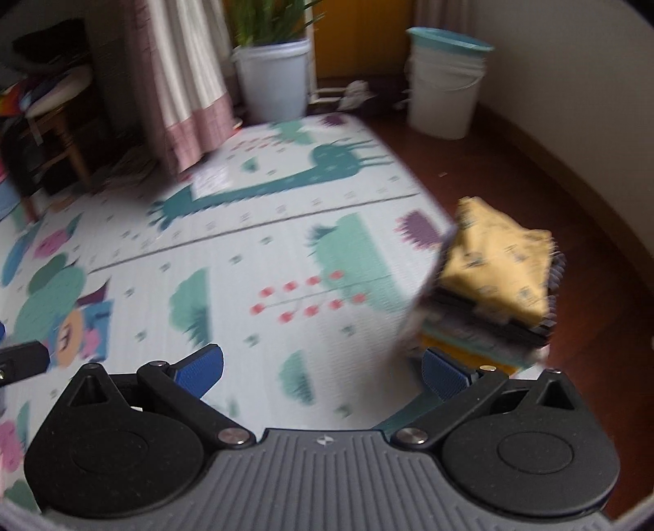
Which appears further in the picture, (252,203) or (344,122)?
(344,122)

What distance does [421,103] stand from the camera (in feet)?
3.362

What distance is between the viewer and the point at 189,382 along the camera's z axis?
0.098 m

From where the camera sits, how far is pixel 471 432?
55 mm

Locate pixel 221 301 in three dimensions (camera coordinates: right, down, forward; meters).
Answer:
(-0.208, 0.053, 0.603)

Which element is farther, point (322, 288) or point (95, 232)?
point (95, 232)

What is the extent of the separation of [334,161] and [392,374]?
691mm

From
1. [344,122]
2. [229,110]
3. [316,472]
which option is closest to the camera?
[316,472]

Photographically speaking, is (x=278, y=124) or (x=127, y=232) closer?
(x=127, y=232)

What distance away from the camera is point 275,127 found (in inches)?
44.39

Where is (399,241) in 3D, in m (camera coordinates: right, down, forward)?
(0.181, -0.081, 0.692)

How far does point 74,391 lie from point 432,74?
1238 millimetres

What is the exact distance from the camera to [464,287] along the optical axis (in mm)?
324

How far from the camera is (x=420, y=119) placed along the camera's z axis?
1.075 meters

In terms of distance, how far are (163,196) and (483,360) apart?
965mm

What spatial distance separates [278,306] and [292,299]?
0.033 m

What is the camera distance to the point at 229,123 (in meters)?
0.927

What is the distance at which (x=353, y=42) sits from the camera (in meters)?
1.183

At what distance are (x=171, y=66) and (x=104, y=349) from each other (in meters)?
0.732

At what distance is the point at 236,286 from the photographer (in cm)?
62.6

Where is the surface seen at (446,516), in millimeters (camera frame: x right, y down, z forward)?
(20, 39, 35)

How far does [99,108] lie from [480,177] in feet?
5.393

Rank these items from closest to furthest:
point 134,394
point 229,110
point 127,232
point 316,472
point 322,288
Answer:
point 316,472, point 134,394, point 322,288, point 127,232, point 229,110
